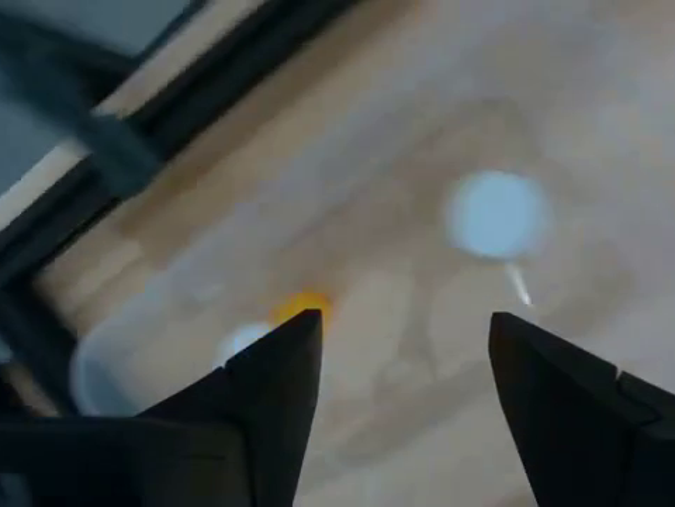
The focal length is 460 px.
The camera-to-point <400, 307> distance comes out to 0.21 m.
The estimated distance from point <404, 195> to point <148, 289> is 0.14 m.
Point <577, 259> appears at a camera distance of 0.19 m.
